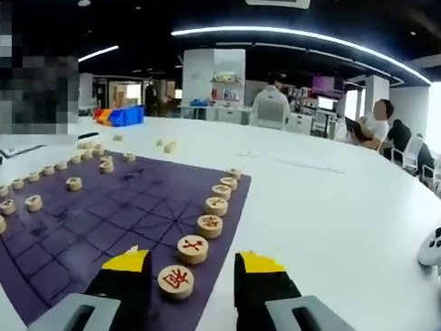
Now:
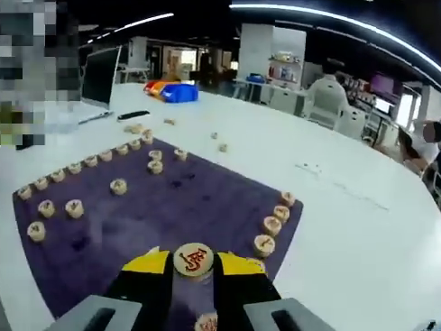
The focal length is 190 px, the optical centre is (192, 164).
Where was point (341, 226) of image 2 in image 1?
[295, 188]
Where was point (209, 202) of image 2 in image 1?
[159, 185]
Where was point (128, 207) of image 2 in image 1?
[84, 197]
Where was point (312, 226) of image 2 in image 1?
[264, 191]
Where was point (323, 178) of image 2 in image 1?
[269, 159]
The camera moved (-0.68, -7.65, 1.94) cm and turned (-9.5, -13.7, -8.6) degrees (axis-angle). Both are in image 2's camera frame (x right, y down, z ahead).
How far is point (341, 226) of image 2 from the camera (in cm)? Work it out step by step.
Same point in image 1: (295, 188)
Lens distortion: too large to triangulate
Depth ~ 23.3 cm
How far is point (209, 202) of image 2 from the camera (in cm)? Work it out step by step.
Same point in image 1: (159, 185)
Lens distortion: small
Corrected for the turn = (159, 185) rotated by (9.5, 13.7, 8.6) degrees = (204, 152)
Shift in y = 152 - 202 = -50 px
Pixels from centre = 152 - 164 = -12 px
Depth = (focal length * move down - pixels from centre * move ahead) / shift = (190 * (-7.65) - (-12) * 1.94) / (-50) = (-1453.5 - (-23.28)) / (-50) = -1430.22 / (-50) = 28.6 cm
